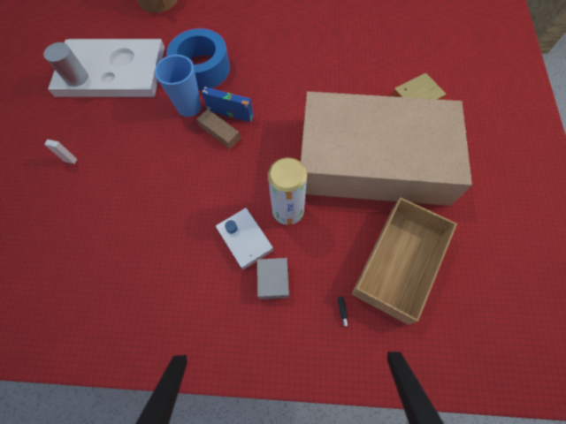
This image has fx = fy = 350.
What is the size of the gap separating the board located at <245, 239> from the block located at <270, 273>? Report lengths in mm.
6
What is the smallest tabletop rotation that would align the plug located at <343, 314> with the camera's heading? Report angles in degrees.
4
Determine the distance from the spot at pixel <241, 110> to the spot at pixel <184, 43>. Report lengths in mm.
199
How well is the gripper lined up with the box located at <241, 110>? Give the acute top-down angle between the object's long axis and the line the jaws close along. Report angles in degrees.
19
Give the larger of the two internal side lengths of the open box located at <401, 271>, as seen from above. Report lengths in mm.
159
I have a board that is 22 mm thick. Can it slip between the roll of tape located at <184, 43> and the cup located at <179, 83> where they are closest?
No.
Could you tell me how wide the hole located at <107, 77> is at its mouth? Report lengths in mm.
28
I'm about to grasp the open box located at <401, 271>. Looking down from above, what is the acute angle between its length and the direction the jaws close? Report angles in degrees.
60
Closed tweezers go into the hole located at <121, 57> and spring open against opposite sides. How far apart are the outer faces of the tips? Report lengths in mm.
51
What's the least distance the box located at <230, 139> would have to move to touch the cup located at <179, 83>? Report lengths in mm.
22
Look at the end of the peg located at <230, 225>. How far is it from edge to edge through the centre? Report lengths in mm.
19
